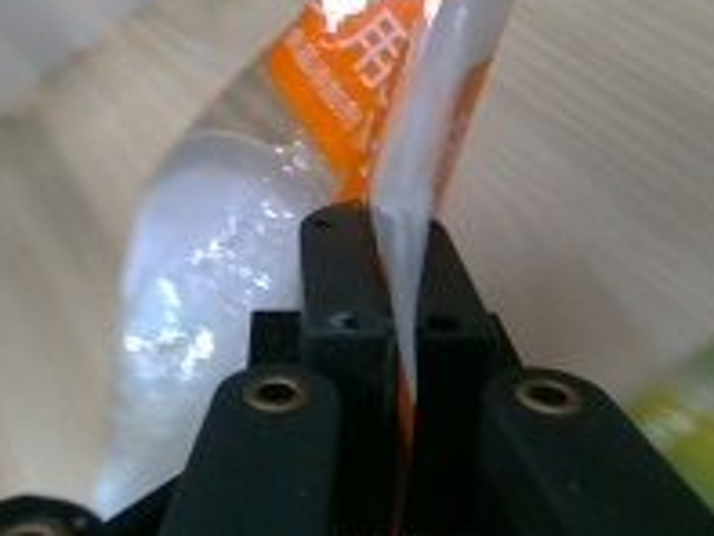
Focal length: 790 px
The distance from the camera to the spot at x=614, y=418 is 7.0 centimetres.
The spot at x=541, y=106 is more remote from the camera than the spot at x=328, y=161 by 9.9 centimetres.
The depth of the spot at x=476, y=411 is 7.8 centimetres.
Looking through the camera, the spot at x=262, y=12 is about 30.2 centimetres away.
